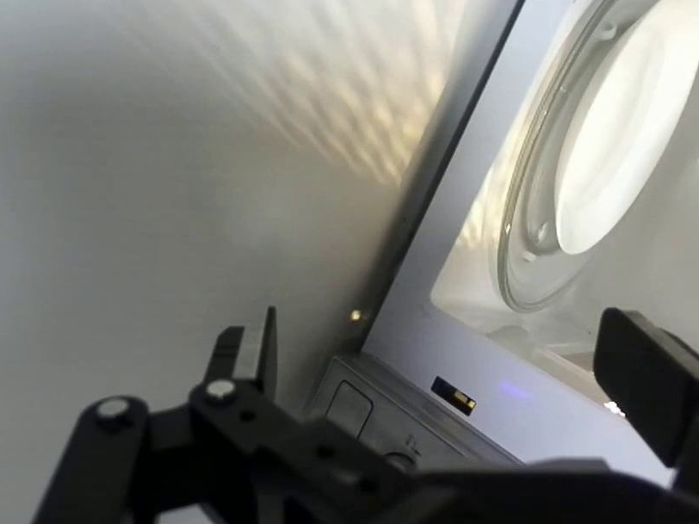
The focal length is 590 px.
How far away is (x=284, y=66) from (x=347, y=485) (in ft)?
0.699

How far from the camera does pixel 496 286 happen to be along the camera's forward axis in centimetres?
41.1

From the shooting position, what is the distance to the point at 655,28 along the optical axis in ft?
1.283

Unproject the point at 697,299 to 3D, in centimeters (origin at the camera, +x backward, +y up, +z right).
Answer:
(-53.4, -3.3, 30.4)

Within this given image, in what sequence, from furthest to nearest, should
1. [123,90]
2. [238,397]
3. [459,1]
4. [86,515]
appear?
[459,1]
[123,90]
[238,397]
[86,515]

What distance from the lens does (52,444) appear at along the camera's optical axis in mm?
259

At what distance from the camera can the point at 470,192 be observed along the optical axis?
35.7cm

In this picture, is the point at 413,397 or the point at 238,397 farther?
the point at 413,397

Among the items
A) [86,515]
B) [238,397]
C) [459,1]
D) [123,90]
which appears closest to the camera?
[86,515]

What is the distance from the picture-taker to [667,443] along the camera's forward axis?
0.134 m

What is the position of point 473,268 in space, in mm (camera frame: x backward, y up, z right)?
(-387, -4, 80)

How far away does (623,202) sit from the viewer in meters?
0.480

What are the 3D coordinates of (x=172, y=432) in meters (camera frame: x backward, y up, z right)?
(-0.110, -0.032, -0.033)

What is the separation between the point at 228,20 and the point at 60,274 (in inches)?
4.72

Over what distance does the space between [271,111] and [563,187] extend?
0.210m

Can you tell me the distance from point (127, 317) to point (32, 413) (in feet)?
0.181

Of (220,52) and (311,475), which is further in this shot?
(220,52)

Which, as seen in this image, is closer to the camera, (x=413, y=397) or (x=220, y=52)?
(x=220, y=52)

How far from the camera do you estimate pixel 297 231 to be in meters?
0.314

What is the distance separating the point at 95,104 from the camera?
207 mm

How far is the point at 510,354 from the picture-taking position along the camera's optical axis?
0.335 meters

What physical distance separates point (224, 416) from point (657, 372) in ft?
0.319

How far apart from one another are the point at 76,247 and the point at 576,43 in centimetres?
29.3
